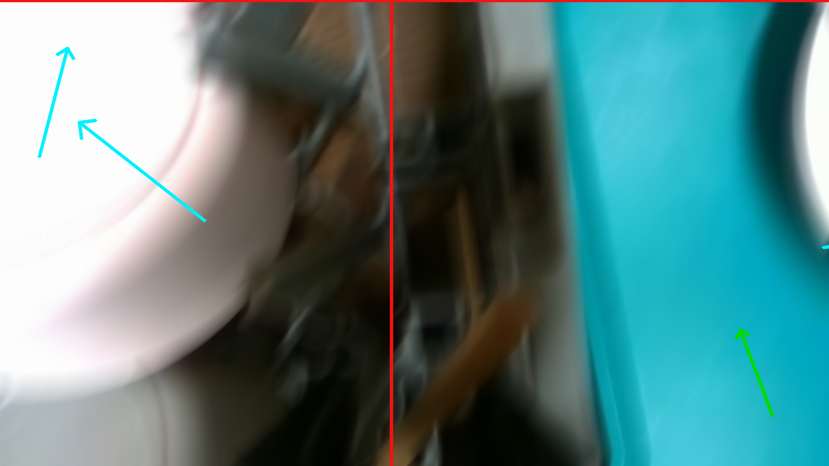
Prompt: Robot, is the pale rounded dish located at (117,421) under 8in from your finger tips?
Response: yes

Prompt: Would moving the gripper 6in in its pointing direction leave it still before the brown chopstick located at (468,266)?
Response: no

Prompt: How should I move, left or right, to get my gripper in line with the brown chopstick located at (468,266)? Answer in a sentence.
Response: Measured against the claw, the brown chopstick located at (468,266) lies right.

